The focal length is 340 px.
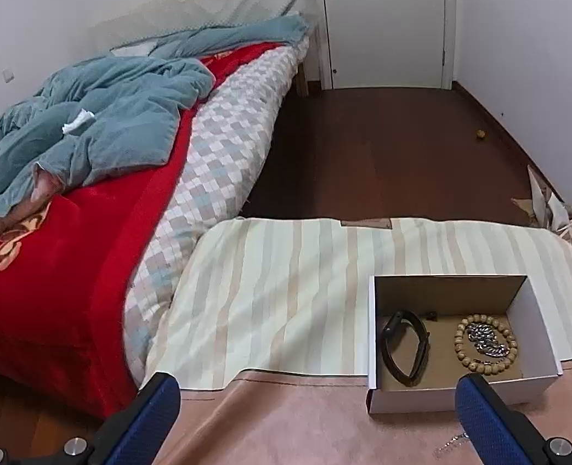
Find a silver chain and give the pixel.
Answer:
(489,341)

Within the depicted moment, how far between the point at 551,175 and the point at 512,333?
116.7 cm

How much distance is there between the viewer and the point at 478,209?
43.99 inches

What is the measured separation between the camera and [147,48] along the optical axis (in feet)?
5.869

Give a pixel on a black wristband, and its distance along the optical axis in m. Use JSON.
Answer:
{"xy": [404, 346], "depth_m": 0.325}

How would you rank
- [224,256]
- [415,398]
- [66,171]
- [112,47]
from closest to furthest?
[415,398]
[224,256]
[66,171]
[112,47]

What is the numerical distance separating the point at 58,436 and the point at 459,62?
9.142 ft

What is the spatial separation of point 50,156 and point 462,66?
228.1 centimetres

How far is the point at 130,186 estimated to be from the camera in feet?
1.880

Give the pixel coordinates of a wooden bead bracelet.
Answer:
[462,335]

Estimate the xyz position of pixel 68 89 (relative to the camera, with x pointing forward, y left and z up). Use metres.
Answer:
(0.854, 0.707, 0.484)

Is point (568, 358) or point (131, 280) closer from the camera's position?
point (568, 358)

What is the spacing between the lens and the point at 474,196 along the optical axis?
46.16 inches

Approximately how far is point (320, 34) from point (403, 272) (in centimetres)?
206.2

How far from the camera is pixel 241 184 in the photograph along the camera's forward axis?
644mm

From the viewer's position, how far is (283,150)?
160.0cm

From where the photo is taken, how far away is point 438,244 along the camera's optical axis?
0.422m

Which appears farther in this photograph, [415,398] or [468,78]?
[468,78]

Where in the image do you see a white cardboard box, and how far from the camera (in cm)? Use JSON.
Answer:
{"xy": [547, 338], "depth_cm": 23.1}

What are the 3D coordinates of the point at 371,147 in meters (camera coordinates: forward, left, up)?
(1.520, -0.394, 0.407)

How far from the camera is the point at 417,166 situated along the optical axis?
136.3cm
